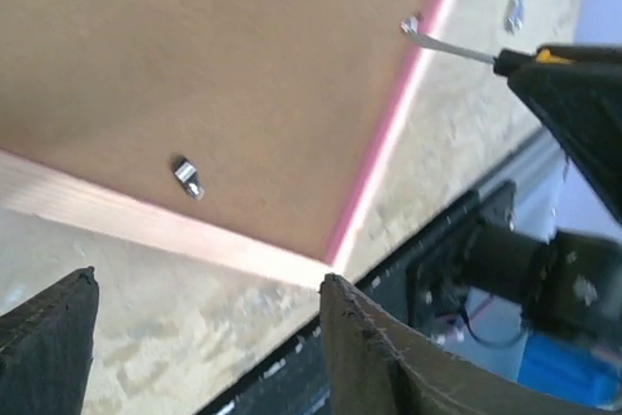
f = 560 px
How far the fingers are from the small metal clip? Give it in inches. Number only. 3.3
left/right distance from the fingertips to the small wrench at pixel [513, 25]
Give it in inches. 9.2 to the right
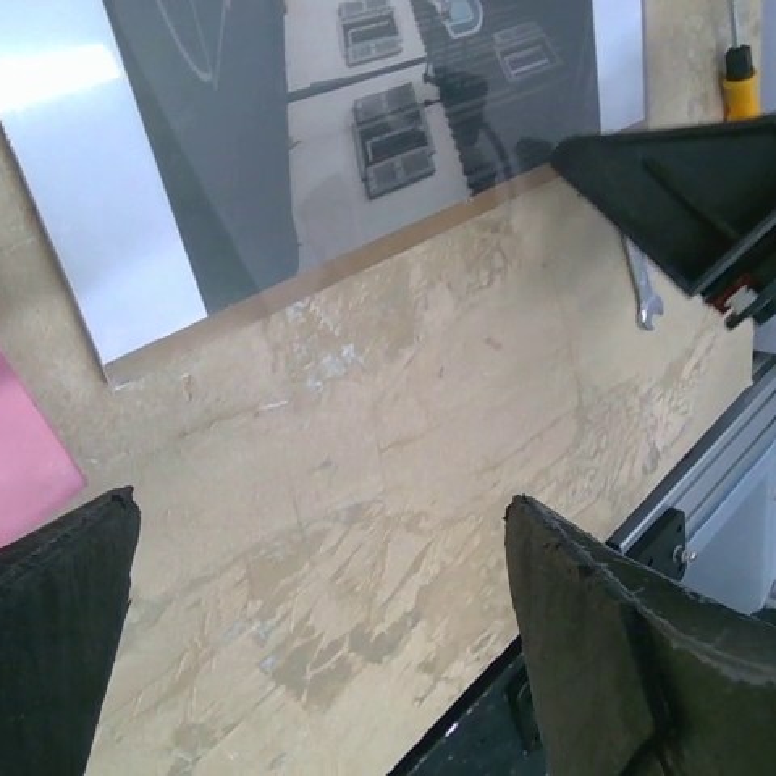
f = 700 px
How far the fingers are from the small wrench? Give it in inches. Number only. 12.8
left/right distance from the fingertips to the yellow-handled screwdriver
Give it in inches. 9.1 to the right
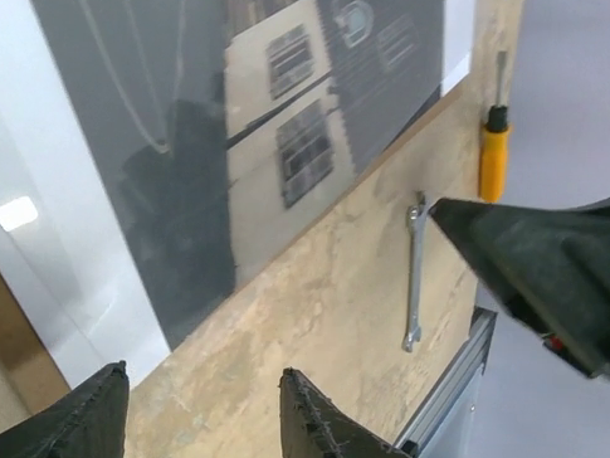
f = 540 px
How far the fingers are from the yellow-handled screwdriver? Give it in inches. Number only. 13.1
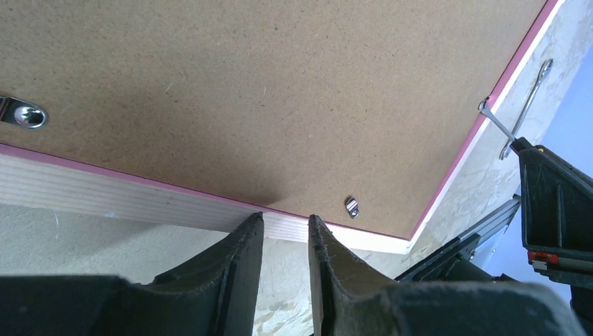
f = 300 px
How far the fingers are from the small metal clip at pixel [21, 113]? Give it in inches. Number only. 4.1
